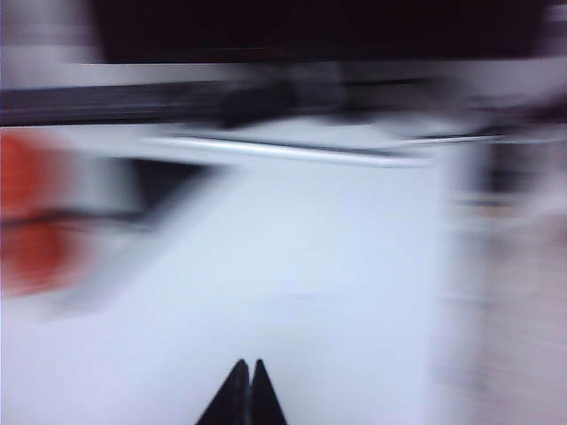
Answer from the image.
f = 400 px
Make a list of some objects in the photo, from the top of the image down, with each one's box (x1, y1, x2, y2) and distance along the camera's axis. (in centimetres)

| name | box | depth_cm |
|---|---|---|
| black monitor | [91, 0, 545, 63] | 46.9 |
| black soundbar | [0, 81, 227, 127] | 53.0 |

